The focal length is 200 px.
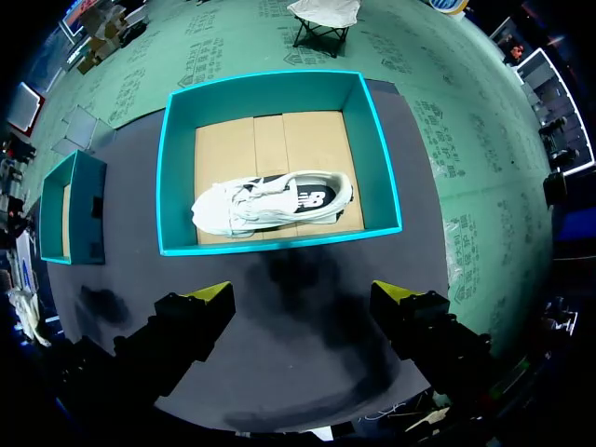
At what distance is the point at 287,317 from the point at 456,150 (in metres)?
1.984

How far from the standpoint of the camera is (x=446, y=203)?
50.48 inches

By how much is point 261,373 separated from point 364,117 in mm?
599

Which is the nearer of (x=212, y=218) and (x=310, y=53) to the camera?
(x=212, y=218)

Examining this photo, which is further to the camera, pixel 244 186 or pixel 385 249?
pixel 385 249

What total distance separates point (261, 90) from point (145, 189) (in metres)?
0.361

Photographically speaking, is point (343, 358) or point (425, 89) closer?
point (343, 358)

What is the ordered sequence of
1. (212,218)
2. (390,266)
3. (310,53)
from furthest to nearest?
(310,53), (390,266), (212,218)

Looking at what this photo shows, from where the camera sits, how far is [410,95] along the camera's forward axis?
1402 mm

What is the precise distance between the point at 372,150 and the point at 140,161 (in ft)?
1.836

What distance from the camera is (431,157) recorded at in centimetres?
132.8

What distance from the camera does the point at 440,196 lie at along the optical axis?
1282 mm

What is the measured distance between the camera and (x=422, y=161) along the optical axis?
44.4 cm

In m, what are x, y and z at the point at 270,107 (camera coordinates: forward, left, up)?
(0.382, 0.069, 0.232)

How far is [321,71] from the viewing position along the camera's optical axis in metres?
0.290

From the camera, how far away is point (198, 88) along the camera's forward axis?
27.0 centimetres

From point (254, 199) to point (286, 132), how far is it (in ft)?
0.638

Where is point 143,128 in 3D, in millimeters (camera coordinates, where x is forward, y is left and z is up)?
(391, 457, 249)

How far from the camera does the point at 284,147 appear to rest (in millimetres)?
406

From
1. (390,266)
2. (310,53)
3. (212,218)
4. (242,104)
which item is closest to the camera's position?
(212,218)

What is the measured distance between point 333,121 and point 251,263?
36.3 centimetres

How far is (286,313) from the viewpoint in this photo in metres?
0.374

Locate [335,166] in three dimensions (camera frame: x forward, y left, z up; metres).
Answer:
(0.411, -0.071, 0.103)
